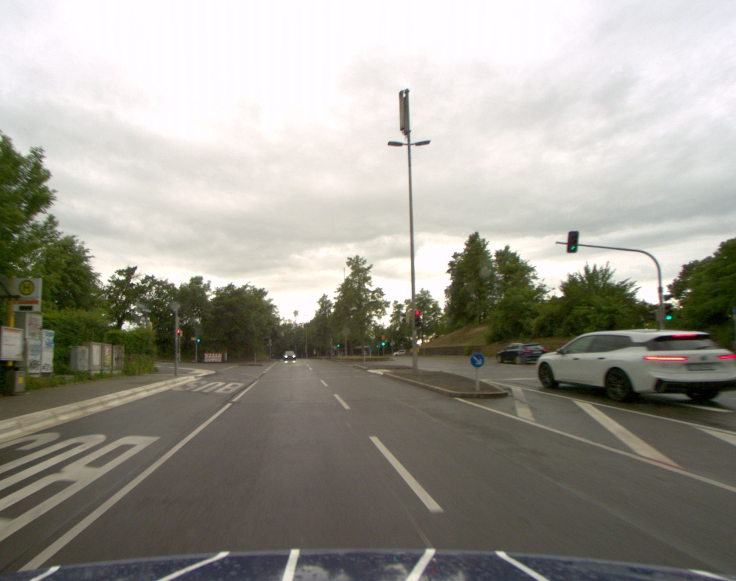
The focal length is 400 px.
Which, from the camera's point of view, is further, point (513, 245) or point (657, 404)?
point (513, 245)

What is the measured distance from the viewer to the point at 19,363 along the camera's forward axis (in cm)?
933

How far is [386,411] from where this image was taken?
9.83m

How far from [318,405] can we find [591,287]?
3132cm

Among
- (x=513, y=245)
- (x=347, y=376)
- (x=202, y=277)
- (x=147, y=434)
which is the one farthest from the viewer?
(x=513, y=245)

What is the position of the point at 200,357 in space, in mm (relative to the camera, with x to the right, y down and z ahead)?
(-20406, 7873, 45201)

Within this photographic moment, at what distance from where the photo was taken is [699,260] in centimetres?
4946

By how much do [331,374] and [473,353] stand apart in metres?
31.1

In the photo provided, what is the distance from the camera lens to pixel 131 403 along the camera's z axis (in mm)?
10210

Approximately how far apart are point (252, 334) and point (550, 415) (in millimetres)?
47703

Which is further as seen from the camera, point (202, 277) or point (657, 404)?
point (202, 277)

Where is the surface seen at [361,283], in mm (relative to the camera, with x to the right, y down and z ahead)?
(-1127, -632, 45633)

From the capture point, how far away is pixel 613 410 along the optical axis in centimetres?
995

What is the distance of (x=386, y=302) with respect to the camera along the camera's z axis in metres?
46.0

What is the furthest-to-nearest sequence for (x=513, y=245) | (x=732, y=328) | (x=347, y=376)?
(x=513, y=245) → (x=732, y=328) → (x=347, y=376)

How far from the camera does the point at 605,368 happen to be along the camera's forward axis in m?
10.8

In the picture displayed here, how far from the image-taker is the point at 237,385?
54.5 feet

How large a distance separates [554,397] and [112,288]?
151ft

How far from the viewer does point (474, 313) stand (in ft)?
238

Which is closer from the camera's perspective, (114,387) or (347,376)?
(114,387)

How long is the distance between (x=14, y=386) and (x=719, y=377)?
16.3m

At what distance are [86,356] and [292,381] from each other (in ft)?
29.0

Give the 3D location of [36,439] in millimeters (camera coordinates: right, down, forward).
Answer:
(-5930, 2597, 5936)
